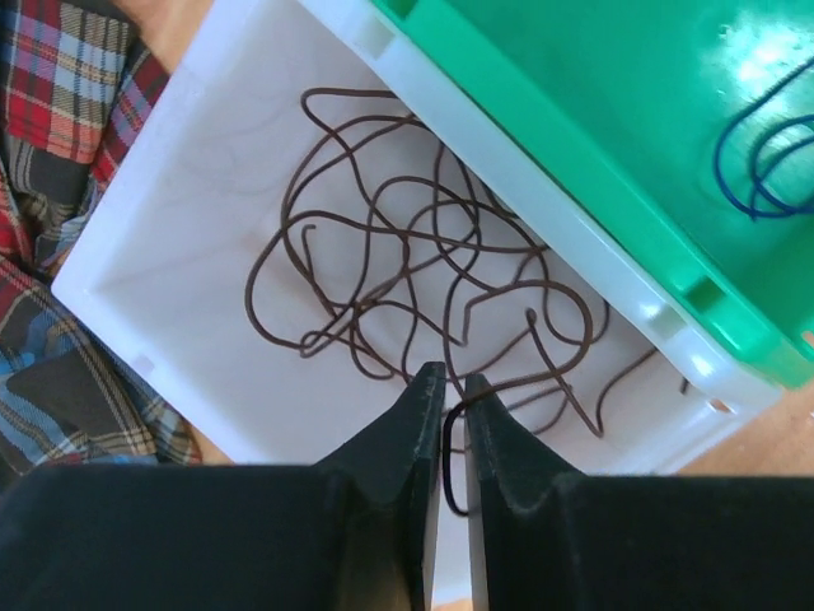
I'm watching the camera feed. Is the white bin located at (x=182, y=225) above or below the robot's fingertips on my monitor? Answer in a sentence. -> In the photo, the white bin located at (x=182, y=225) is above the robot's fingertips.
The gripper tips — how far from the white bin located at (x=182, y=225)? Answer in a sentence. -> The fingertips are 8.7 cm from the white bin.
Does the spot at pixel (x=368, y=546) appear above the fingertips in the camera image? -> No.
